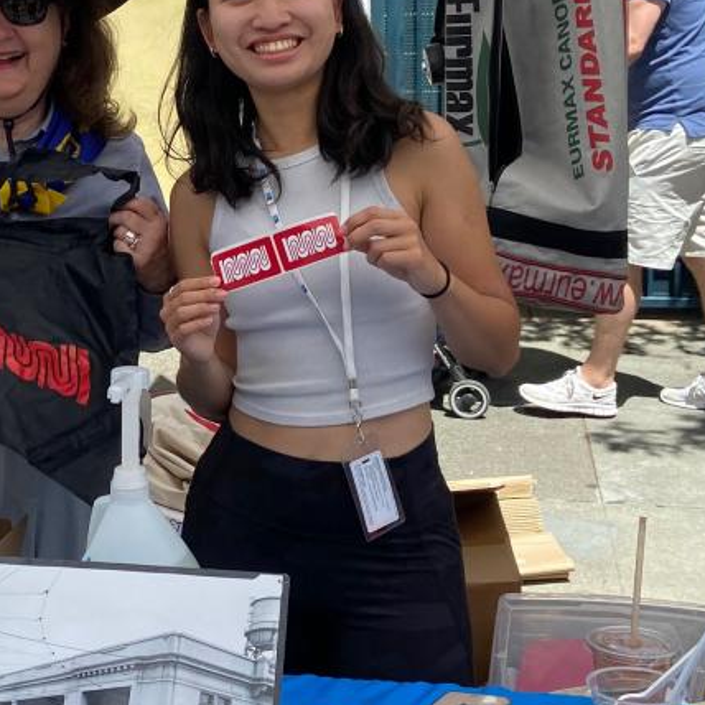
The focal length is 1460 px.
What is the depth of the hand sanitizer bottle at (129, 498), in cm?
182.3
